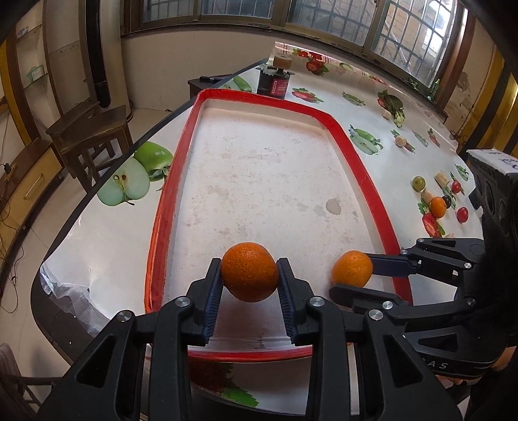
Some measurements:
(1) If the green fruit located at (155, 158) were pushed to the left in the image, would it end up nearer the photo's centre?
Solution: no
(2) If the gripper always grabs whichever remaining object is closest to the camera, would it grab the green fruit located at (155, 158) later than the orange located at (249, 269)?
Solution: yes
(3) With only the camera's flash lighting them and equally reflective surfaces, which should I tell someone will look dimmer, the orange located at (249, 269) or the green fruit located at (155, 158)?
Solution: the green fruit
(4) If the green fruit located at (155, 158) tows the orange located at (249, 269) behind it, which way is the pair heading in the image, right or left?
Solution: left
